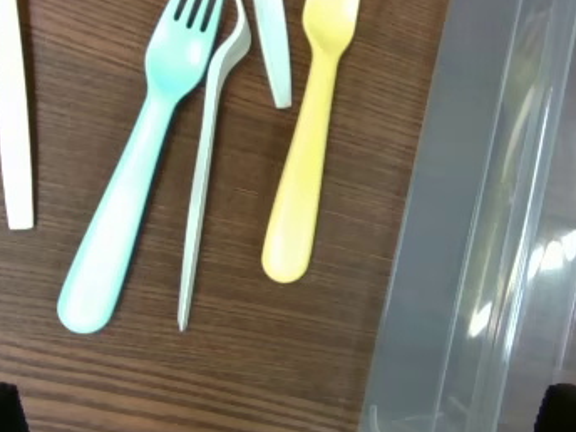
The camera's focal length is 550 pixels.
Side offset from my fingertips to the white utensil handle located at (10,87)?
left by 11 centimeters

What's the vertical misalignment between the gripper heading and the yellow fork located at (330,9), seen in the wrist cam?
up by 5 centimeters

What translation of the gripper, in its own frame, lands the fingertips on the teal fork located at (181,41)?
left by 4 centimeters; up by 4 centimeters; forward by 17 centimeters

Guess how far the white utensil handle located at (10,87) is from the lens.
21 centimeters

